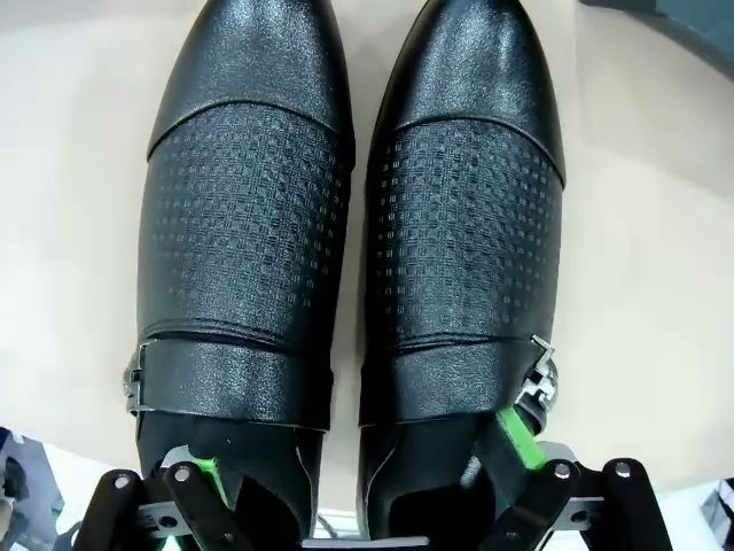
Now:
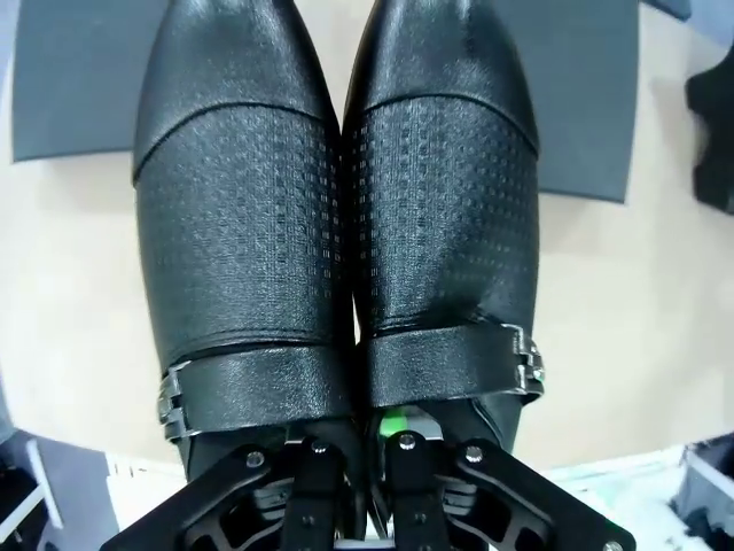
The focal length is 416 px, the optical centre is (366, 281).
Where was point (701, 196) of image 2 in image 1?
out of view
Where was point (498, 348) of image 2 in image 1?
moved
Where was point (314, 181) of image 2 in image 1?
moved
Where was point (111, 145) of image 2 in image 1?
out of view
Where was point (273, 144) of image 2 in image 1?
moved
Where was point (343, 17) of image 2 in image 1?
out of view
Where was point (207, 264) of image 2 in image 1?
moved
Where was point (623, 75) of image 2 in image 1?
out of view
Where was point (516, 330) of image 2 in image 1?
moved
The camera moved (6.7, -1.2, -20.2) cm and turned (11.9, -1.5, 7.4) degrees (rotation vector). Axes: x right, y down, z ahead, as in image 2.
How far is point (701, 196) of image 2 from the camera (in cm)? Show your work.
Same point in image 1: out of view, so can't triangulate
Depth ≈ 38.7 cm
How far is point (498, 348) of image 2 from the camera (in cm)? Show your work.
Same point in image 1: it moved, so can't triangulate
Depth ≈ 11.6 cm
